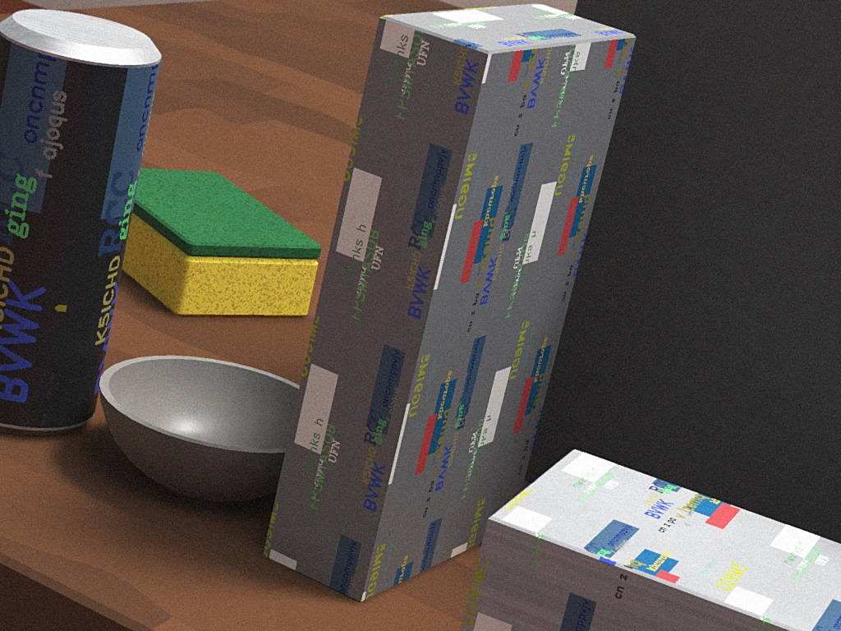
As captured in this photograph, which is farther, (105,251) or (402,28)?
(105,251)

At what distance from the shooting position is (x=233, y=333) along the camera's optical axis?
88.4cm

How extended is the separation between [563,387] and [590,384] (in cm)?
1.4

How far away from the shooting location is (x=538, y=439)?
797 mm

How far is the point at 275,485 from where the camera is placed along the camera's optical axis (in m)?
0.715

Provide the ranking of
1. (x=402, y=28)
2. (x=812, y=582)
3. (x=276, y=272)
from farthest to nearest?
1. (x=276, y=272)
2. (x=402, y=28)
3. (x=812, y=582)

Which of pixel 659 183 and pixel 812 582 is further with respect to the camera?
pixel 659 183

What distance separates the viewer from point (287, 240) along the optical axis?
2.978 ft

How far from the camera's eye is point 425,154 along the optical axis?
0.640 meters

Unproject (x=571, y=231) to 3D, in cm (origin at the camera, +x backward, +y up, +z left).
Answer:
(-71.4, 2.7, -4.8)

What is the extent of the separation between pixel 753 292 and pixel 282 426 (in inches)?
6.55

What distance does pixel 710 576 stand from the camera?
58.0 cm

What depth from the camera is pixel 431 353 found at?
0.659 meters

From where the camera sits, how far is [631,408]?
2.485ft

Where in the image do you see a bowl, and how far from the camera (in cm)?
(202,415), 76.4 cm

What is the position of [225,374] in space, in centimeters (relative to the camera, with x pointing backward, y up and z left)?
(-76.8, -2.0, 6.7)

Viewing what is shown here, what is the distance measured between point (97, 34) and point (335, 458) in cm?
16.1

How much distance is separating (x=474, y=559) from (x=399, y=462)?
0.075 meters

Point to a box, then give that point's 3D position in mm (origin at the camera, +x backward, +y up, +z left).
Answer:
(444, 287), at (-651, 8, -7)
